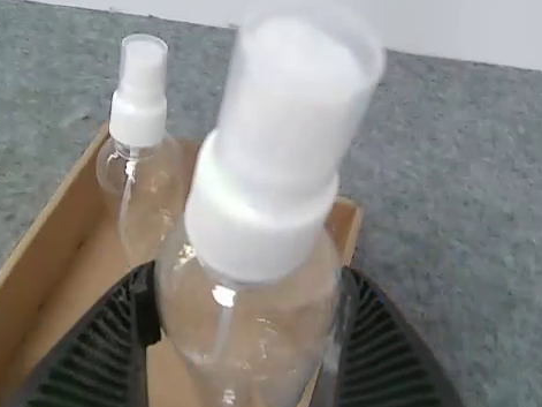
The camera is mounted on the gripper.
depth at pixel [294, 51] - 6.9 centimetres.
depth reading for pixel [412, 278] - 37.4 centimetres.
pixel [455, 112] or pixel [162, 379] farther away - Pixel [455, 112].
